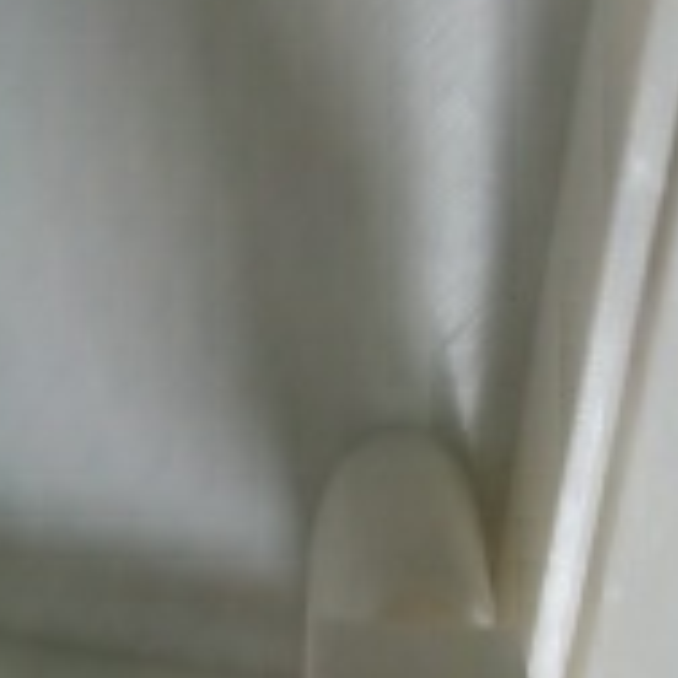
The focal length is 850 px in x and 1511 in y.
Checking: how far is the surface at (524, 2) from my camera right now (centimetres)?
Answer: About 14.2 centimetres from the camera.
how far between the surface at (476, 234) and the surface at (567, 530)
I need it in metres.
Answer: They're about 0.034 metres apart.
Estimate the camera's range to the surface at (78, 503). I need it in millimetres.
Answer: The camera is 169 millimetres from the surface at (78, 503).
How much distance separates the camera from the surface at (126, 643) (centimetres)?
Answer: The surface at (126, 643) sits about 17.8 centimetres away.
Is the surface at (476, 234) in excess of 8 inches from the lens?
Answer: No.
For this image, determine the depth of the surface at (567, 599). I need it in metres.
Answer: The depth is 0.147 metres.
